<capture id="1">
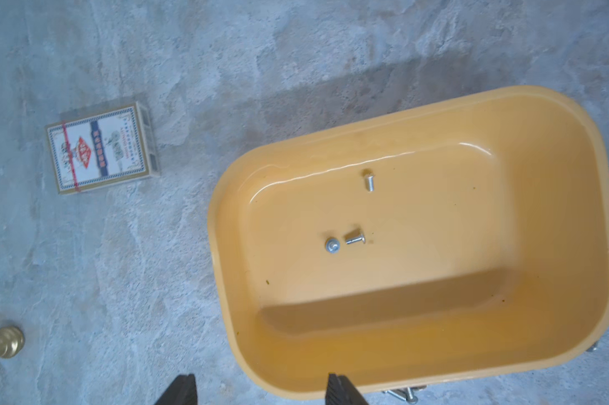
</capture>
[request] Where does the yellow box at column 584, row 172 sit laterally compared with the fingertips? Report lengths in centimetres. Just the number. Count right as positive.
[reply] 19.4
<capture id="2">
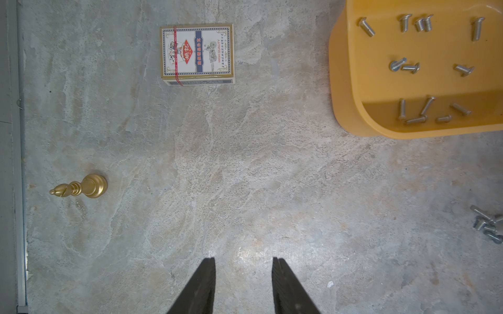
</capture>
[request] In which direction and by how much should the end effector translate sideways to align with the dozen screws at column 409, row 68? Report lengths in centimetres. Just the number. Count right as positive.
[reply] 20.1
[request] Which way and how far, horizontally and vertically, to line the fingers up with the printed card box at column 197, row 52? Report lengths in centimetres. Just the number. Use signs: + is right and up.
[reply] [-5.6, 10.5]
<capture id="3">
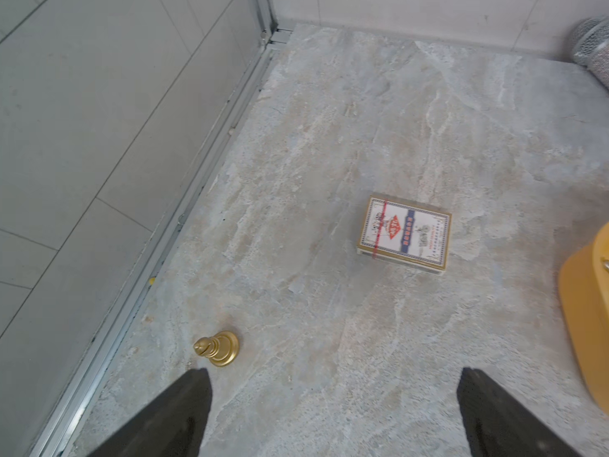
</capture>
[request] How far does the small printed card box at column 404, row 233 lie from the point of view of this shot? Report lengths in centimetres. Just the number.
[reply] 27.5
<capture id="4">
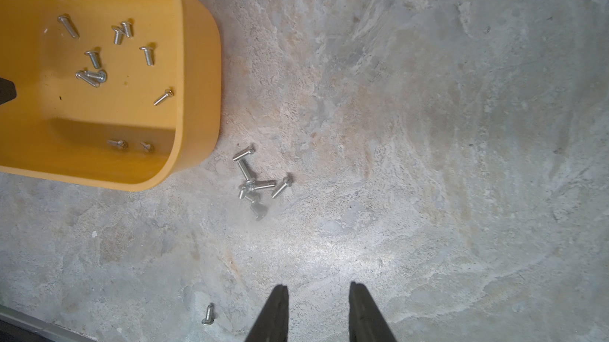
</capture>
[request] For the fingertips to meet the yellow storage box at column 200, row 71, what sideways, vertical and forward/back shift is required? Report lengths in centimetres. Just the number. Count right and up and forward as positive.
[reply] [-9.5, 5.4, 13.8]
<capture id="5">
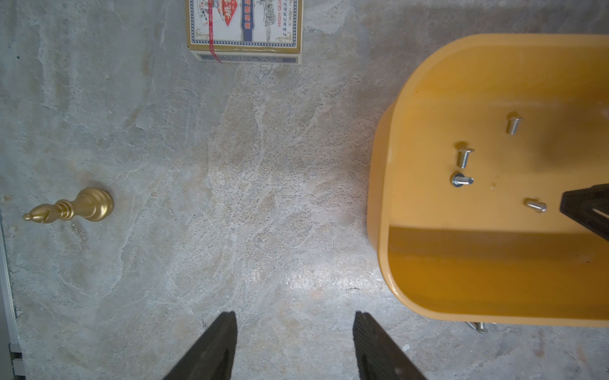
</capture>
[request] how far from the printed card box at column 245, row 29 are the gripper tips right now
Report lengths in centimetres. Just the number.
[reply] 18.5
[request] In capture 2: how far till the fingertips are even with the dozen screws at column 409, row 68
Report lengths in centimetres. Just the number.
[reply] 17.8
